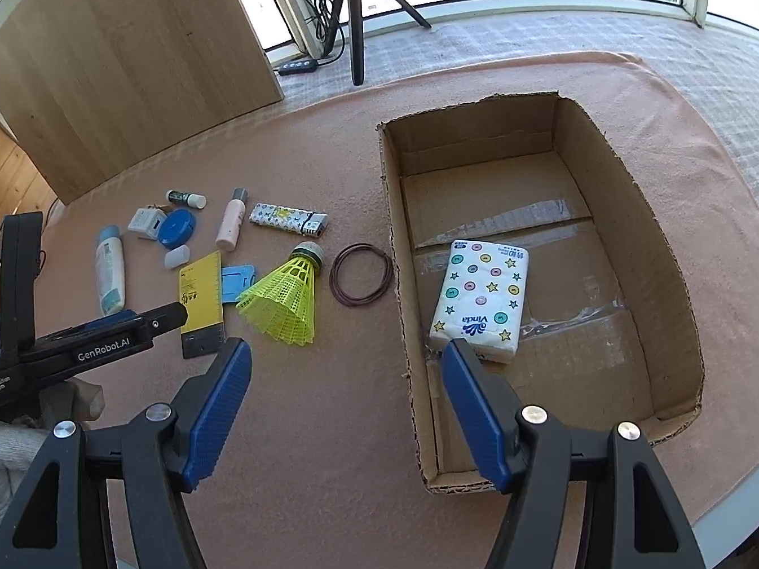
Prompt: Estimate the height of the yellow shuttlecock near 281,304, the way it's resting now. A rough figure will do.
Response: About 53 millimetres.

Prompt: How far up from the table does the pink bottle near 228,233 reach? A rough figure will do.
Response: About 20 millimetres.

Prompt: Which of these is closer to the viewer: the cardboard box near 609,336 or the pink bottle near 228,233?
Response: The cardboard box.

